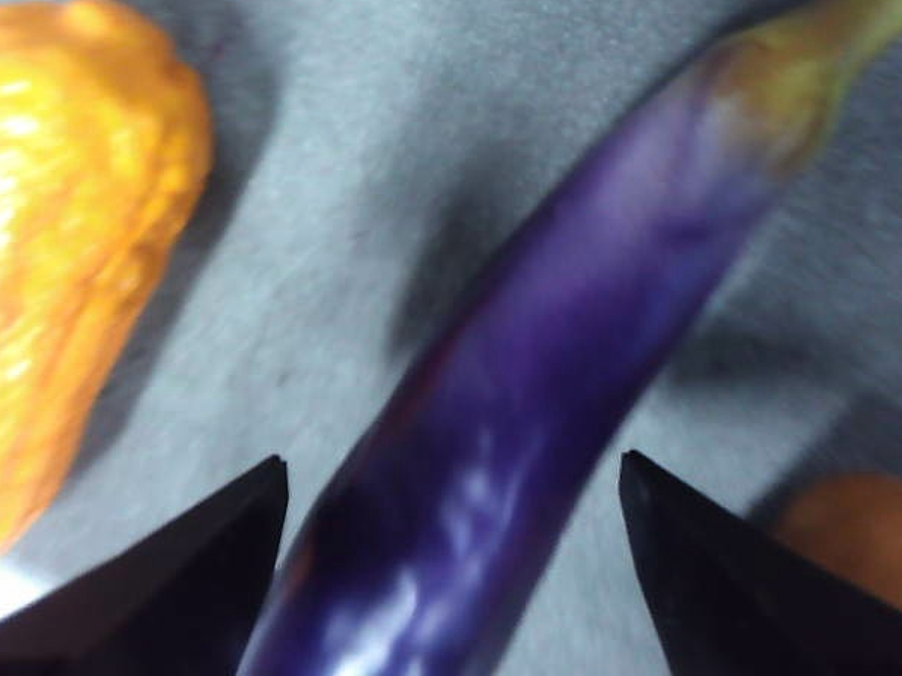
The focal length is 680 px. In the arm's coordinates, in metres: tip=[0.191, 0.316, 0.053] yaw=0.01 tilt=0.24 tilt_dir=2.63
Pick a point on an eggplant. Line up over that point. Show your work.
Eggplant: at (562, 390)
Going straight down, the gripper lands at: (458, 475)
Error right in the image ≈ 0.018 m
Error up in the image ≈ 0.018 m
Image right, in the arm's axes = (cos(yaw), sin(yaw)) = (cos(0.01), sin(0.01)) = (1.000, 0.010)
Image up, in the arm's axes = (-sin(yaw), cos(yaw)) = (-0.010, 1.000)
Move = error right × image right + error up × image up = 0.018 × (1.000, 0.010) + 0.018 × (-0.010, 1.000) = (0.018, 0.018) m
New position = tip + move = (0.191, 0.316) + (0.018, 0.018) = (0.209, 0.334) m
Length of the move = √(0.018² + 0.018²) = 0.025 m
Already lined up (within 0.02 m)? 0.025 ≥ 0.02, so no
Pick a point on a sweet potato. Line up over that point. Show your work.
Sweet potato: at (848, 532)
Going straight down, the gripper lands at: (458, 475)
Error right in the image ≈ 0.068 m
Error up in the image ≈ -0.007 m
Image right, in the arm's axes = (cos(yaw), sin(yaw)) = (cos(0.01), sin(0.01)) = (1.000, 0.010)
Image up, in the arm's axes = (-sin(yaw), cos(yaw)) = (-0.010, 1.000)
Move = error right × image right + error up × image up = 0.068 × (1.000, 0.010) + (-0.007) × (-0.010, 1.000) = (0.068, -0.006) m
New position = tip + move = (0.191, 0.316) + (0.068, -0.006) = (0.259, 0.310) m
Length of the move = √(0.068² + (-0.006)²) = 0.068 m
Already lined up (within 0.02 m)? 0.068 ≥ 0.02, so no
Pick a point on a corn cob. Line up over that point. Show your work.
Corn cob: at (50, 255)
Going straight down, the gripper lands at: (458, 475)
Error right in the image ≈ -0.073 m
Error up in the image ≈ 0.039 m
Image right, in the arm's axes = (cos(yaw), sin(yaw)) = (cos(0.01), sin(0.01)) = (1.000, 0.010)
Image up, in the arm's axes = (-sin(yaw), cos(yaw)) = (-0.010, 1.000)
Move = error right × image right + error up × image up = -0.073 × (1.000, 0.010) + 0.039 × (-0.010, 1.000) = (-0.073, 0.038) m
New position = tip + move = (0.191, 0.316) + (-0.073, 0.038) = (0.118, 0.354) m
Length of the move = √((-0.073)² + 0.038²) = 0.082 m
Already lined up (within 0.02 m)? 0.082 ≥ 0.02, so no
